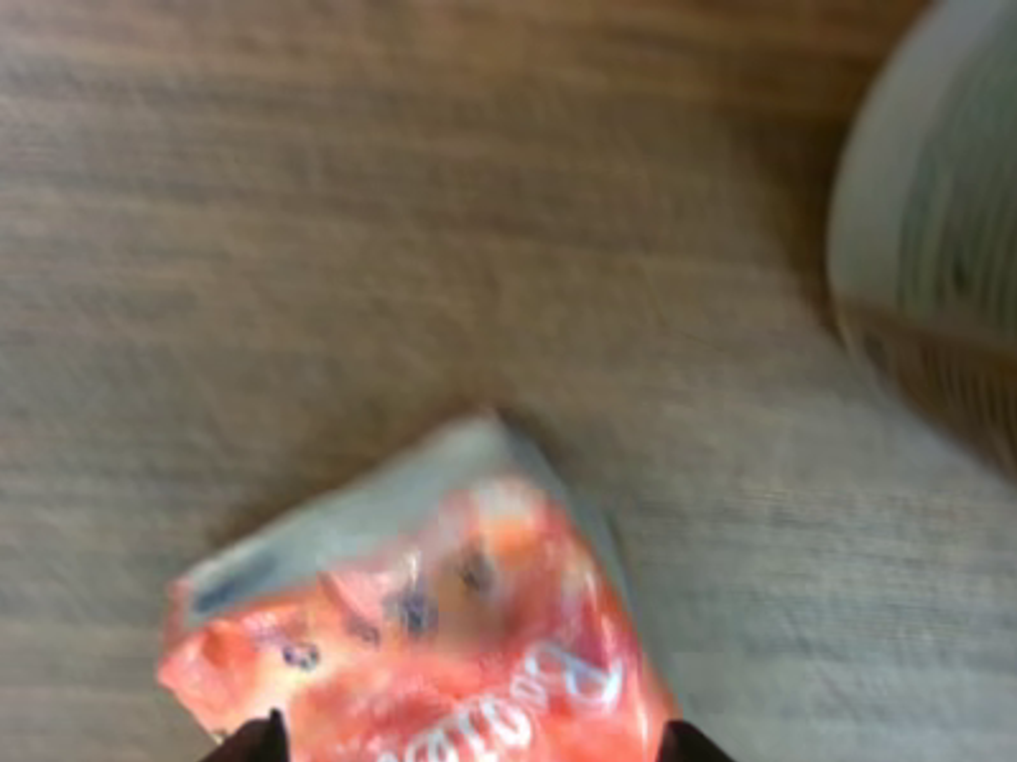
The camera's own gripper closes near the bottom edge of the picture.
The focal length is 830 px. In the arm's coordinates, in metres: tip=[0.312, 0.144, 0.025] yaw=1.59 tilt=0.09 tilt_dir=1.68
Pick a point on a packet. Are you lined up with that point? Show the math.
Packet: pixel (409, 620)
Spot straight below the gripper: (462, 700)
Gap right in the picture ≈ -0.007 m
Gap up in the picture ≈ 0.011 m
Picture right, in the arm's axes = (cos(yaw), sin(yaw)) = (cos(1.59), sin(1.59)) = (-0.019, 1.000)
Picture up, in the arm's axes = (-sin(yaw), cos(yaw)) = (-1.000, -0.019)
Move = gap right · picture right + gap up · picture up = -0.007 · (-0.019, 1.000) + 0.011 · (-1.000, -0.019) = (-0.011, -0.007) m
Target = tip + move = (0.312, 0.144) + (-0.011, -0.007) = (0.301, 0.137) m
Distance to move = √((-0.011)² + (-0.007)²) = 0.013 m
Lined up (within 0.02 m)? 0.013 < 0.02, so yes
